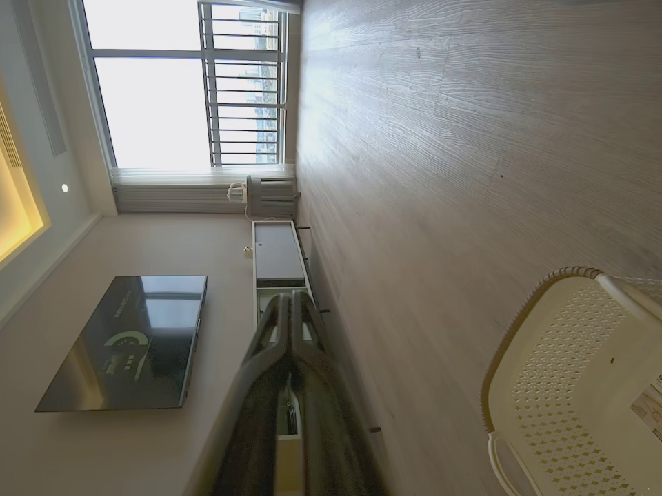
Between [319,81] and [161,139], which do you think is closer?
[319,81]

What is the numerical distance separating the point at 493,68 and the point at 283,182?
2.979 metres

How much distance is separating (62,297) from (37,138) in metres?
1.672

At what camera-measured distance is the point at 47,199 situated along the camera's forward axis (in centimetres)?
300.2

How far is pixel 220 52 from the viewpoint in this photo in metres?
3.445

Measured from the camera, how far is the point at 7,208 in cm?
255.2

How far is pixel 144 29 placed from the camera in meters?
3.324

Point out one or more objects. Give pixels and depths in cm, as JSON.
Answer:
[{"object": "low cabinet", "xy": [275, 255], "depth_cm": 234.9}, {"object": "television", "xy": [129, 341], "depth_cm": 206.7}, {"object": "basket", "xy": [565, 345], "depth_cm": 46.2}]

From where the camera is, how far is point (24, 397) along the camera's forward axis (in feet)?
5.812

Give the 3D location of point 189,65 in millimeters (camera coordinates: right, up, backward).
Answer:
(-1541, 1998, -3509)

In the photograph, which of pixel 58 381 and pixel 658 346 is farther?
pixel 58 381

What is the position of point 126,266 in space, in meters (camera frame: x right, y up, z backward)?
(-1.881, -0.170, -2.915)

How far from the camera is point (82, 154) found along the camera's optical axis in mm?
3498

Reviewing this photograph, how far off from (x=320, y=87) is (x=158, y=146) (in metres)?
2.500

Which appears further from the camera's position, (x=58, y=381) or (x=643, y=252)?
(x=58, y=381)

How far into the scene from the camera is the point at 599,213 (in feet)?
1.705

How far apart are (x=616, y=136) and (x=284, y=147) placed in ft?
11.461

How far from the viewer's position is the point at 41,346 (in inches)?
82.10
